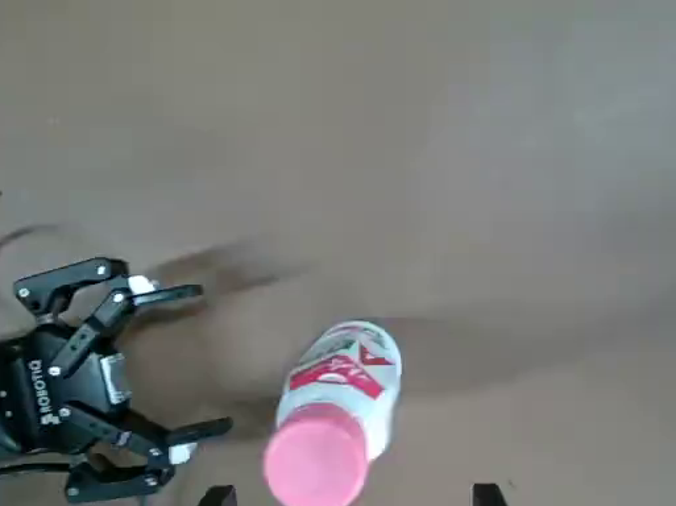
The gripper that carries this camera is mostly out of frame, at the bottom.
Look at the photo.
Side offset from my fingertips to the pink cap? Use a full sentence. The off-center distance of the pink cap from the gripper centerline is 2 centimeters to the left.
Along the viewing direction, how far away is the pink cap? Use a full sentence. The range from the camera to the pink cap is 19 centimeters.
